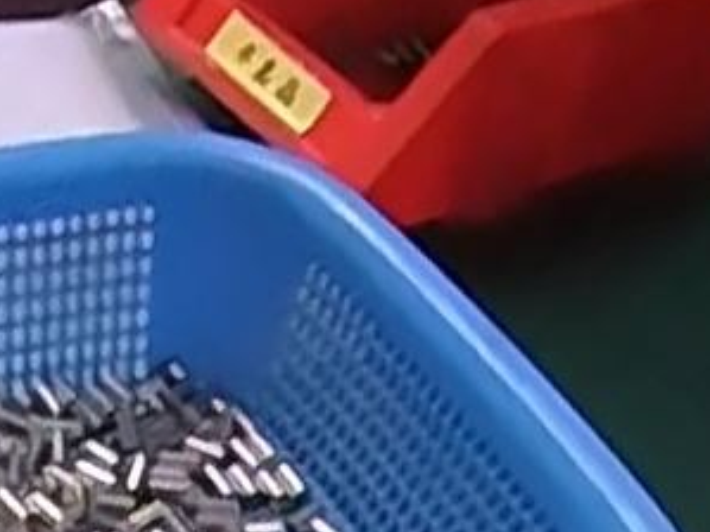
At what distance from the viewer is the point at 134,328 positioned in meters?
0.472

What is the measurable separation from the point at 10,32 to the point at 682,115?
0.729ft

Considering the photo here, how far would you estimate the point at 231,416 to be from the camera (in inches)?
18.56

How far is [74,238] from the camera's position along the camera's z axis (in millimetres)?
451

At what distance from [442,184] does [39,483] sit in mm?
181

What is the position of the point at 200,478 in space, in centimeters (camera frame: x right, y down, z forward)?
(-3.8, 5.3, 45.2)

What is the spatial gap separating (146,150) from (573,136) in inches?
7.04

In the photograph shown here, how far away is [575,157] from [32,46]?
18.3cm

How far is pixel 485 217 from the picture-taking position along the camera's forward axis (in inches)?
23.12

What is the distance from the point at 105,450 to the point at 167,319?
0.141 ft

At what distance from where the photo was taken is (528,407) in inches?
15.65

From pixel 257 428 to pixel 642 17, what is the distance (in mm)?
184

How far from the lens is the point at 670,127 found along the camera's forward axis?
0.609 metres

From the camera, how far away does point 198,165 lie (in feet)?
1.501

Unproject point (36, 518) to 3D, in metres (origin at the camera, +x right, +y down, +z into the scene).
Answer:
(-0.074, 0.059, 0.418)

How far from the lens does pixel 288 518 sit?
447 mm

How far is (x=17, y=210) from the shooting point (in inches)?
17.48

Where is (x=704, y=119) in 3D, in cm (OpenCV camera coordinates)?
(11.4, -4.8, 61.6)
